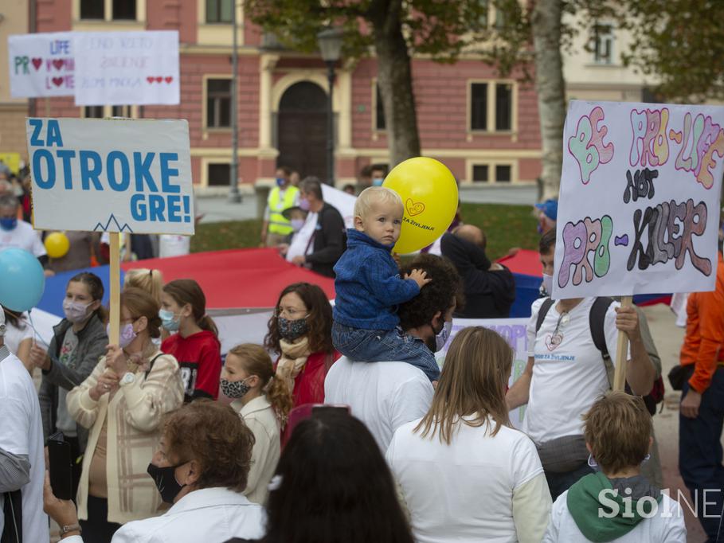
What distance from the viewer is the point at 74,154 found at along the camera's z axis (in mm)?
5212

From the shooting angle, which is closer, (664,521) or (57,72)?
(664,521)

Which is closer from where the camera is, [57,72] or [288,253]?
[288,253]

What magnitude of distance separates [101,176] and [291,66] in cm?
3502

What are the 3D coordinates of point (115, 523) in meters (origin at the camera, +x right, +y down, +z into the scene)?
(-1.11, 1.14, 4.96)

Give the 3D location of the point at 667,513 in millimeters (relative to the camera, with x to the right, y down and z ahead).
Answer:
(1009, 802, 3619)

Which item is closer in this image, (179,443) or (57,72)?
(179,443)

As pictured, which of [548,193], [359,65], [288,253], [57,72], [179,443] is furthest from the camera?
[359,65]

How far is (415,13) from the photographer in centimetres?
3693

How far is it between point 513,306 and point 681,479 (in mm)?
1765

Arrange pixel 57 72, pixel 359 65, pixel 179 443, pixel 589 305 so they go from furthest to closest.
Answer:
pixel 359 65
pixel 57 72
pixel 589 305
pixel 179 443

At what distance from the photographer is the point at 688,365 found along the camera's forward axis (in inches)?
269

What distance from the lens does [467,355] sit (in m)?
3.74

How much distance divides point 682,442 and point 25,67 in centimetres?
1100

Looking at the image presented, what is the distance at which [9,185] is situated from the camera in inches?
632

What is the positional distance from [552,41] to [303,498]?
15511mm

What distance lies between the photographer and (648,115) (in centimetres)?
482

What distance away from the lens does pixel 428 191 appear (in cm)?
510

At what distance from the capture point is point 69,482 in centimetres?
403

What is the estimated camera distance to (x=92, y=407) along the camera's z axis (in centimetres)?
510

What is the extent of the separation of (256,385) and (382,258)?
95 centimetres

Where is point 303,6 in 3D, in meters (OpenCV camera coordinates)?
(-1.13, -5.08, 21.02)

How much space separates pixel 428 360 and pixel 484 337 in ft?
1.90
